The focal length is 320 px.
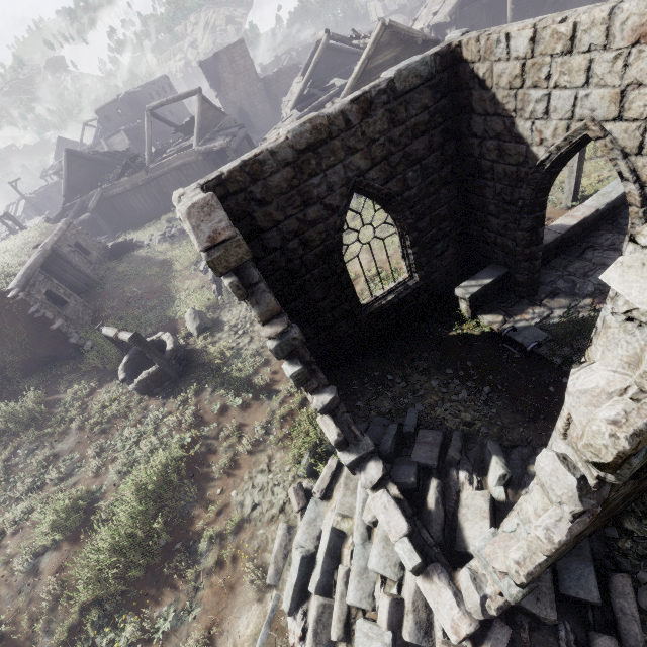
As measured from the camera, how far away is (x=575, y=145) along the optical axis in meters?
5.06

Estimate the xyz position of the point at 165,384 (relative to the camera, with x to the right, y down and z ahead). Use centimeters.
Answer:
(-475, 184, 971)

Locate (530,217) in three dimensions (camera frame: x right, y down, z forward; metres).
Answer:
(4.12, -2.11, 6.45)

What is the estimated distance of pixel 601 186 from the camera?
33.8 feet

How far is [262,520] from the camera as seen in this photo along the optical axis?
6180 mm

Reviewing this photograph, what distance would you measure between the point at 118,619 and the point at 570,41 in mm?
11269

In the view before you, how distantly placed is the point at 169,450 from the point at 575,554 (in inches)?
310

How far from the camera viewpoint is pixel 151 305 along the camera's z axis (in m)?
13.8

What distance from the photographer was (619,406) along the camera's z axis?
1768 millimetres

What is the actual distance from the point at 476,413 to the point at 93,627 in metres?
7.80

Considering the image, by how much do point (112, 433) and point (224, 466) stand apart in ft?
13.0

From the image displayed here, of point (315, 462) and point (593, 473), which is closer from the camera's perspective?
point (593, 473)

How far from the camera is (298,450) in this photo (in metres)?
7.06

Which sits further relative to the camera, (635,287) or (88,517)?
(88,517)

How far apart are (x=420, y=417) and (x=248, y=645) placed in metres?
4.63

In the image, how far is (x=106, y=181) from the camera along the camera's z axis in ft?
94.6

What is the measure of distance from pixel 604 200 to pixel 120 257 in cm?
2107

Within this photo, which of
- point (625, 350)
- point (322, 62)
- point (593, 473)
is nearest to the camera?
point (625, 350)

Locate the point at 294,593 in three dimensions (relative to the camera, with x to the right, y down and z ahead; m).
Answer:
(-0.43, 4.04, 4.84)

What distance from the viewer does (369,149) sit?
611 cm

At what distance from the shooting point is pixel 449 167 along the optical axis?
7086mm

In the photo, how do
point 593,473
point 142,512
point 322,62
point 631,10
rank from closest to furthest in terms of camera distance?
point 593,473 < point 631,10 < point 142,512 < point 322,62
